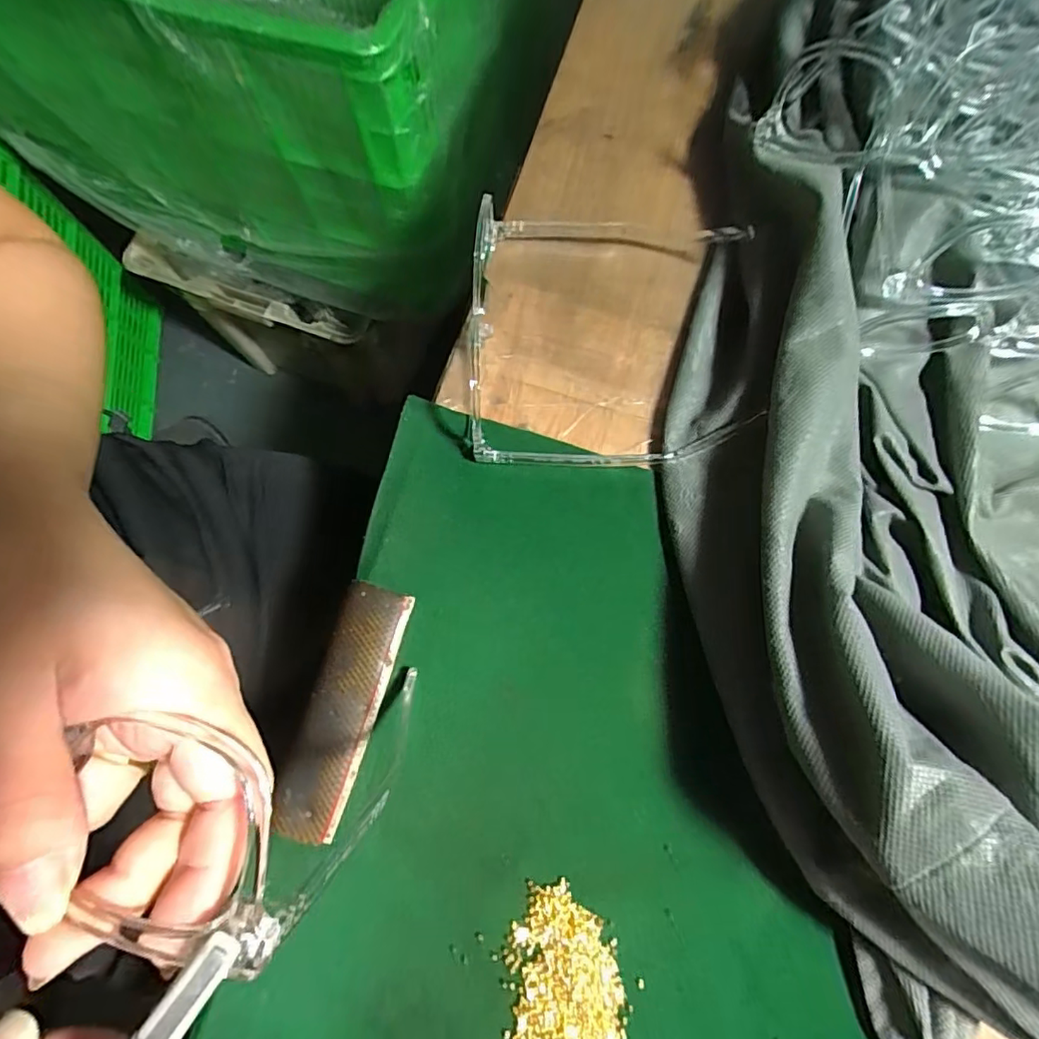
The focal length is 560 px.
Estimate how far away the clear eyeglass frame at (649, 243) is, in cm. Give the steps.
Opposite edges: (473, 239), (754, 237)
Real size ≈ 15.6 cm
Apparent size = √((754 - 473)² + (239 - 237)²) = 281 px
Depth = focal length × real size / apparent size = 560 × 15.6 / 281 = 31.1 cm
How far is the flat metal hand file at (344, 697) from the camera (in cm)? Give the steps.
Opposite edges: (385, 589), (293, 840)
Real size ≈ 13.0 cm
Apparent size = √((385 - 293)² + (840 - 589)²) = 267 px
Depth = focal length × real size / apparent size = 560 × 13.0 / 267 = 27.3 cm
